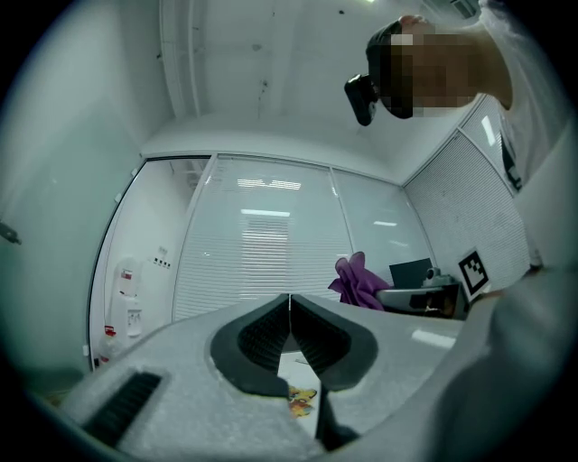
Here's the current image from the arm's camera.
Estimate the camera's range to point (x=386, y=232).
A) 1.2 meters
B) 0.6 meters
A) 1.2 meters
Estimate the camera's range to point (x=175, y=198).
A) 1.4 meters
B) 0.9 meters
A) 1.4 meters
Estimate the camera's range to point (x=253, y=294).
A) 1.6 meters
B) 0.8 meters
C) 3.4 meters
B) 0.8 meters
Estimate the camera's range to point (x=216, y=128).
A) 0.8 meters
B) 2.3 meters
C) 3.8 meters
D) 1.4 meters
D) 1.4 meters
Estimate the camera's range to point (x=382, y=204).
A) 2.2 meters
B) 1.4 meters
B) 1.4 meters
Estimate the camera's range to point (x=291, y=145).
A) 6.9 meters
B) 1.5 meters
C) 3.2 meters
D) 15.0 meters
B) 1.5 meters
